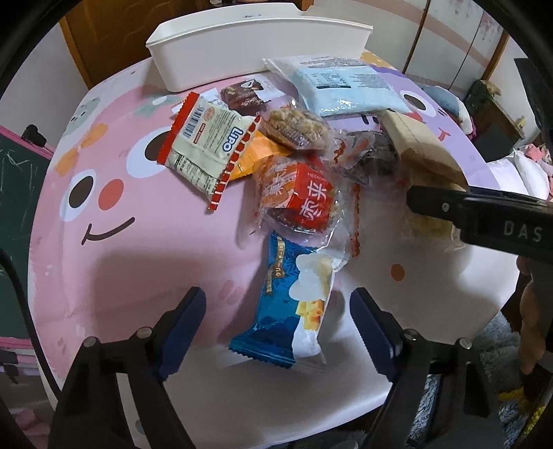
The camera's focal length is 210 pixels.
For the spot at x=188, y=389 and the spot at x=413, y=264, whose distance to the camera is larger?
=> The spot at x=413, y=264
I'd like to know the distance between the spot at x=179, y=388 and the spot at x=217, y=351. (Unit: cm)
=> 4.1 centimetres
Find the distance between the spot at x=296, y=191 and the camera. (Unit: cm)
=> 11.5 centimetres
